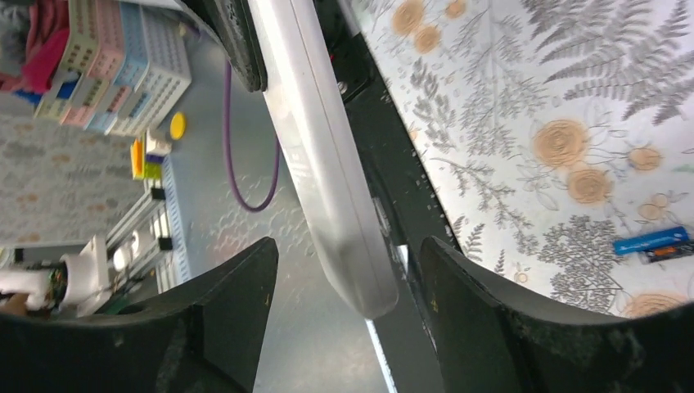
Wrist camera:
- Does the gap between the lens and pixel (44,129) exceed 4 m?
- no
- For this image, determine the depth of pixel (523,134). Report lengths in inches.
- 12.2 in
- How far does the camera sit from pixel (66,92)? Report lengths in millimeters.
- 588 mm
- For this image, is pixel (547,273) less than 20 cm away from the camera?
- no
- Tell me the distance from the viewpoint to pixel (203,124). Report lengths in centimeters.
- 63.5 cm
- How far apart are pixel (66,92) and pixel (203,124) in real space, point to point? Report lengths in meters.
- 0.221 m
